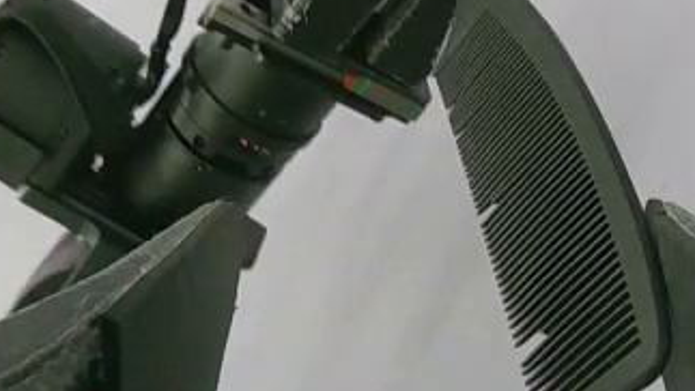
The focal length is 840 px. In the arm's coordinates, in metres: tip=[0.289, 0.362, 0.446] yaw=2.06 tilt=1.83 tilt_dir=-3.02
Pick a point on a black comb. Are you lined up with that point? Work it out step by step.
Black comb: pixel (573, 254)
Where the gripper would land if lowered straight down: (556, 293)
Error right in the image ≈ 0.007 m
Error up in the image ≈ 0.003 m
Image right, in the arm's axes = (cos(yaw), sin(yaw)) = (cos(2.06), sin(2.06)) = (-0.470, 0.883)
Image up, in the arm's axes = (-sin(yaw), cos(yaw)) = (-0.883, -0.470)
Move = error right × image right + error up × image up = 0.007 × (-0.470, 0.883) + 0.003 × (-0.883, -0.470) = (-0.006, 0.005) m
Goal = tip + move = (0.289, 0.362) + (-0.006, 0.005) = (0.283, 0.367) m
Length of the move = √((-0.006)² + 0.005²) = 0.008 m
Lined up (within 0.02 m)? 0.008 < 0.02, so yes
